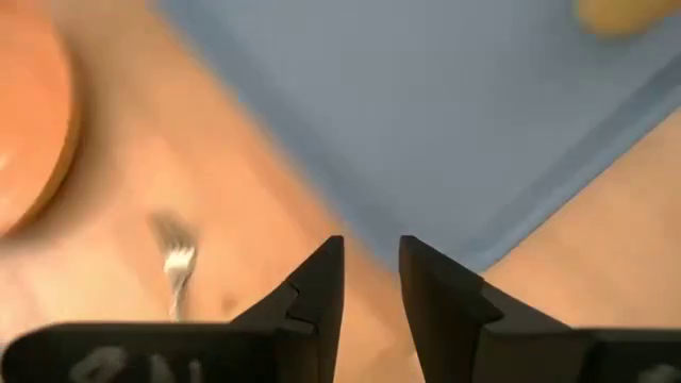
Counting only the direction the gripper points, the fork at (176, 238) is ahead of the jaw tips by 6.6in.
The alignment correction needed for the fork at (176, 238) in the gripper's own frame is 6.0in left and 3.4in down.
